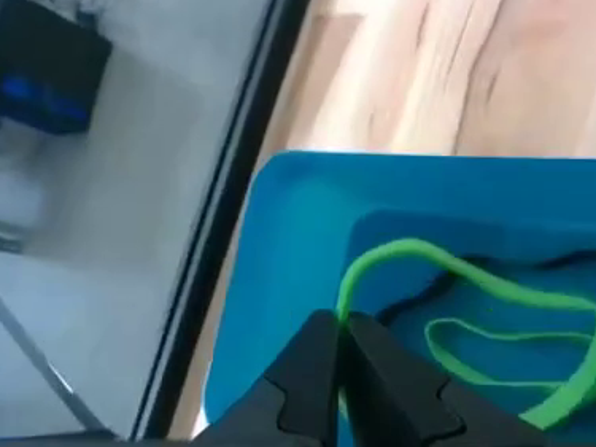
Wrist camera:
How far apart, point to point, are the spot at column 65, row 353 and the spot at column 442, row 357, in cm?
That's roughly 222.3 cm.
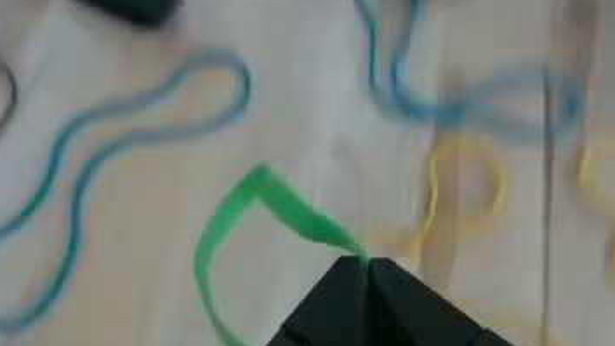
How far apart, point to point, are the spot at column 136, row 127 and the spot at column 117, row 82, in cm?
That's roughly 2.5 cm.
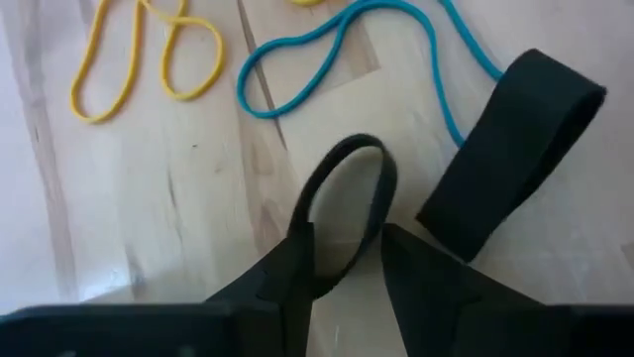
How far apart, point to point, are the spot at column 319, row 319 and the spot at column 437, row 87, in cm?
That's roughly 9.1 cm.
